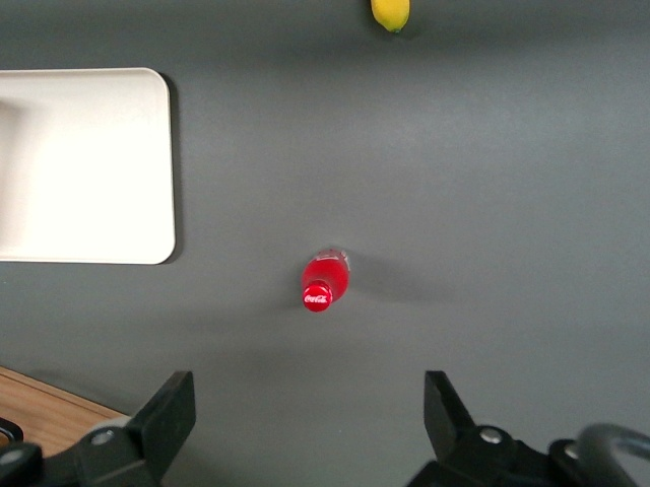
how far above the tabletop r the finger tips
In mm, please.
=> 385 mm
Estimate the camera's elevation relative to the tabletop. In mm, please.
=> 533 mm
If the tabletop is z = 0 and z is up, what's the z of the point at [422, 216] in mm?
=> 0 mm
